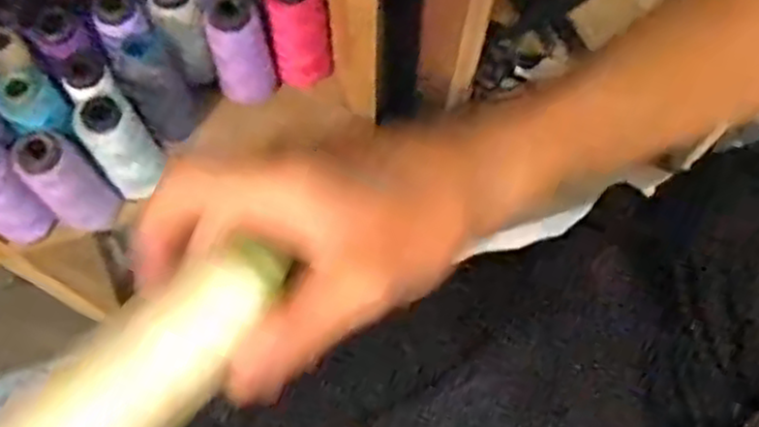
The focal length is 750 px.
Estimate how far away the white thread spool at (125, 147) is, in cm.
59.5
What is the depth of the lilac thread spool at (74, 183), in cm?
58.8
